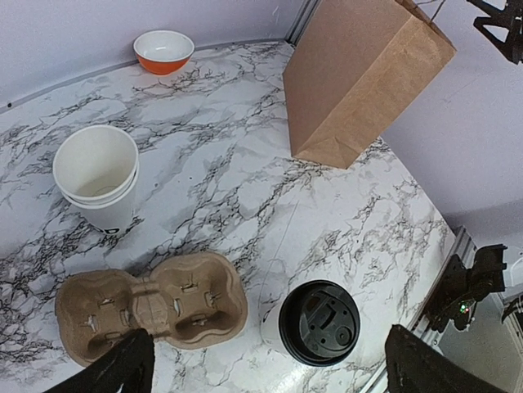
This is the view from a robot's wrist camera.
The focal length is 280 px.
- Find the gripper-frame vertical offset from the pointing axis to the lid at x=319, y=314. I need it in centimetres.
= 11.0 down
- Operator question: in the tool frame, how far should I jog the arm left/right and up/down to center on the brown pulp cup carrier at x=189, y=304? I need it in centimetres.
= 9.5 left; 15.9 down
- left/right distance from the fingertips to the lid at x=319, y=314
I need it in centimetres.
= 4.8 right
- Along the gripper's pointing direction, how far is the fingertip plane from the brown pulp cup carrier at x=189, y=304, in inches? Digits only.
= 6.7
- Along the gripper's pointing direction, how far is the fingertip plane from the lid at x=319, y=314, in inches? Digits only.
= 4.5
